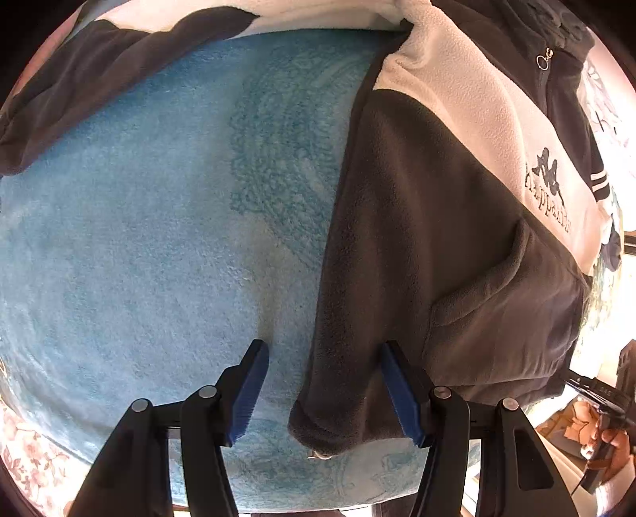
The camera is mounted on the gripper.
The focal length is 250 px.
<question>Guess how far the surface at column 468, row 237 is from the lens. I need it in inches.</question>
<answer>Approximately 4.5 in</answer>
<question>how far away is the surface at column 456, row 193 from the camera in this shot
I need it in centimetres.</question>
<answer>Approximately 11.3 cm</answer>
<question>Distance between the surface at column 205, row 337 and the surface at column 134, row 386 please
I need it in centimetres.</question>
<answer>Approximately 8.8 cm</answer>
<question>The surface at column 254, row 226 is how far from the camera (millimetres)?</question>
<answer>Approximately 120 mm</answer>
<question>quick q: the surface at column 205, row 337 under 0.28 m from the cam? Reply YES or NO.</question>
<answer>YES</answer>
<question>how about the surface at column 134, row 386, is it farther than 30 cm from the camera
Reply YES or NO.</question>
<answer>NO</answer>
